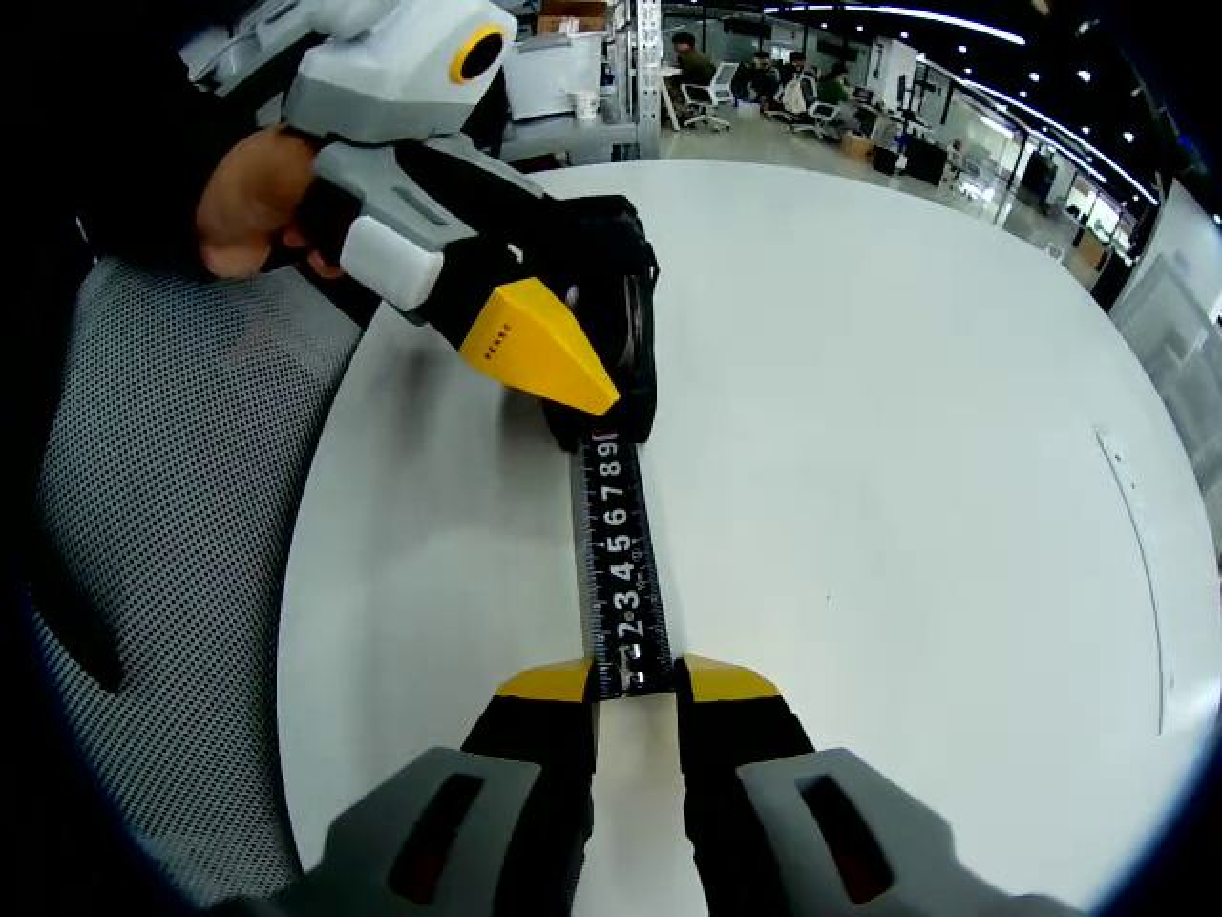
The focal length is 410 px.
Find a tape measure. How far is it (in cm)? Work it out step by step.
Pixel: (617, 568)
Endpoints: (579, 571), (654, 558)
Size in the image = sqrt((654 - 579)^2 + (571 - 558)^2) = 76 px
Real size ≈ 2.4 cm
Distance from the camera = focal length * real size / size in the image = 410 * 2.4 / 76 = 12.9 cm
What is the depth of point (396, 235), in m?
0.086
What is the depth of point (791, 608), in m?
0.133
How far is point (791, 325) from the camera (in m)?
0.211
